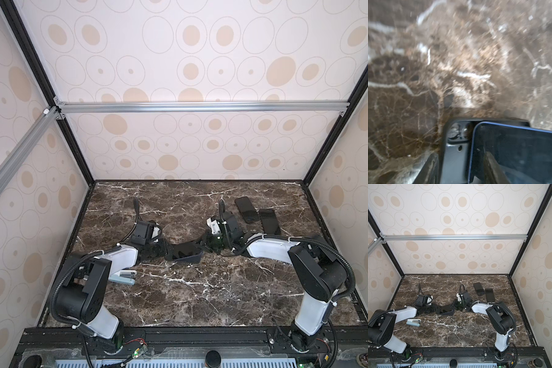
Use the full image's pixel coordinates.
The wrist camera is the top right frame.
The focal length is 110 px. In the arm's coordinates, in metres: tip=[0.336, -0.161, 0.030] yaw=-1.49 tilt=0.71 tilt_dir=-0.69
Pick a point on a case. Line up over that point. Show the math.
Case: at (445, 151)
Where the gripper would land: (448, 150)
Offset right in the image ~ -0.002 m
Offset up in the image ~ -0.001 m
Image right, in the arm's axes = (cos(yaw), sin(yaw)) = (cos(-1.49), sin(-1.49)) = (0.081, -0.997)
Image up, in the arm's axes = (-sin(yaw), cos(yaw)) = (0.997, 0.081)
Move = offset right * image right + offset up * image up = -0.002 * (0.081, -0.997) + (-0.001) * (0.997, 0.081) = (-0.001, 0.002) m
Goal = tip + move = (0.336, -0.161) + (-0.001, 0.002) = (0.335, -0.159) m
Length of the move = sqrt((-0.001)**2 + 0.002**2) = 0.002 m
Lined up already (within 0.02 m)? 0.002 < 0.02, so yes
